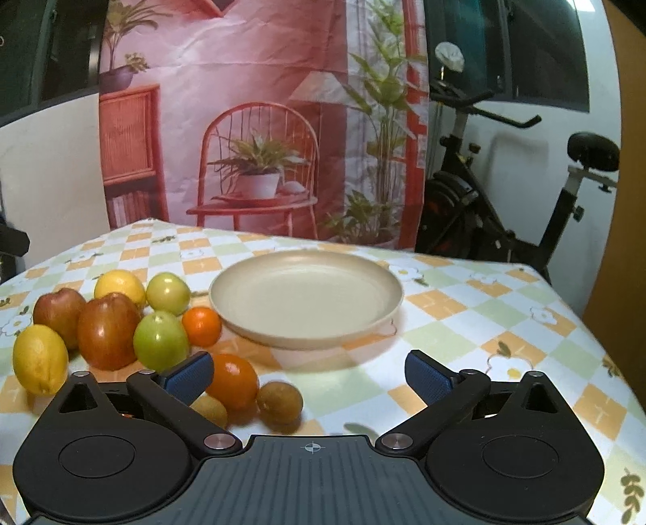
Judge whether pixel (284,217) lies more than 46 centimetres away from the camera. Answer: Yes.
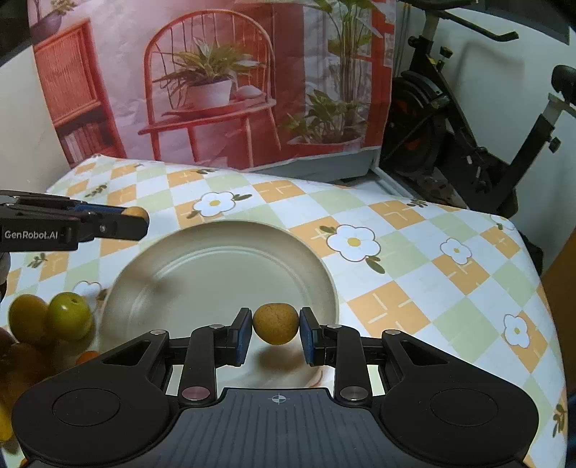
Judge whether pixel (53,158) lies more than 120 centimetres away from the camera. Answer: No.
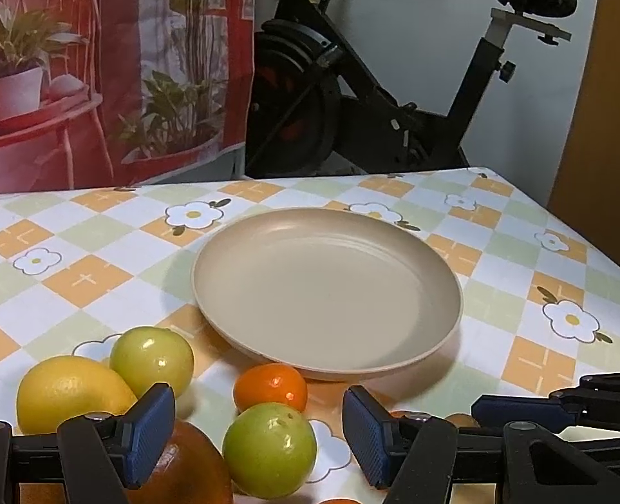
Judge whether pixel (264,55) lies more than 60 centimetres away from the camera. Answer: Yes.
